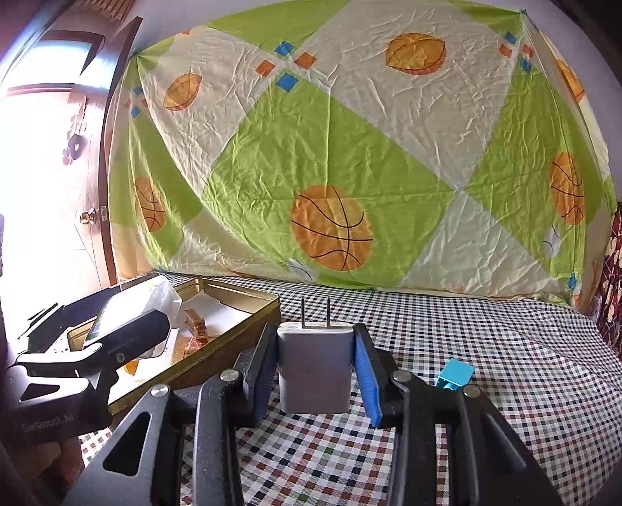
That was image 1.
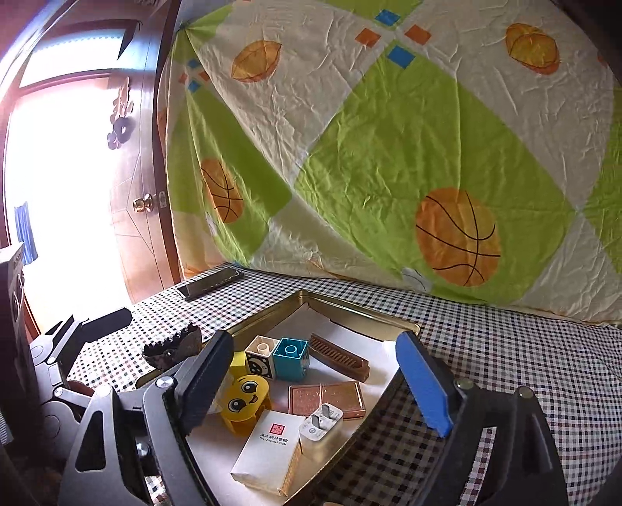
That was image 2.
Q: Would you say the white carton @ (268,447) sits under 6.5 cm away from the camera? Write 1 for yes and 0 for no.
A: 0
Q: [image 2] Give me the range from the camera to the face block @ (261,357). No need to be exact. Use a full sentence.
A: The distance between the lens and the face block @ (261,357) is 24 cm.
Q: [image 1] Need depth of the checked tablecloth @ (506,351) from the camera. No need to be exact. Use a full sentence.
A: The camera sees the checked tablecloth @ (506,351) at a depth of 24 cm.
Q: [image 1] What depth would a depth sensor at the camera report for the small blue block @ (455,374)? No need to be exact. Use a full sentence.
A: The small blue block @ (455,374) lies at roughly 19 cm from the camera.
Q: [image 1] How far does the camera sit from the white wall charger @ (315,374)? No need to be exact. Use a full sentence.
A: Seen from the camera, the white wall charger @ (315,374) lies at a depth of 10 cm.
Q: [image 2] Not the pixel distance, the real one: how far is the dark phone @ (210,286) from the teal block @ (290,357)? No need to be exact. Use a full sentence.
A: A straight line from the dark phone @ (210,286) to the teal block @ (290,357) would be 34 cm long.
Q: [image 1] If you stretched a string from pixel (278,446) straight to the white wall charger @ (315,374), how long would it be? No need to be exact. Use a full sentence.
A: Between pixel (278,446) and the white wall charger @ (315,374), the distance is 11 cm.
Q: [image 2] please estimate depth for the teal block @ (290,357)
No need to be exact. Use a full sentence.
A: The photo places the teal block @ (290,357) at a depth of 24 cm.
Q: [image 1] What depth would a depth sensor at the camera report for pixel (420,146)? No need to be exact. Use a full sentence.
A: Pixel (420,146) has a depth from the camera of 35 cm.
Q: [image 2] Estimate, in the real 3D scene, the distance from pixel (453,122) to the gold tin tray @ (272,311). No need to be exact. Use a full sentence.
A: Taking depth into account, pixel (453,122) and the gold tin tray @ (272,311) are 40 cm apart.
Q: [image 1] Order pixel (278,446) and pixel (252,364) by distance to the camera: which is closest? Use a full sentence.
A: Looking at pixel (278,446) and pixel (252,364), what sits nearer the lens is pixel (252,364).
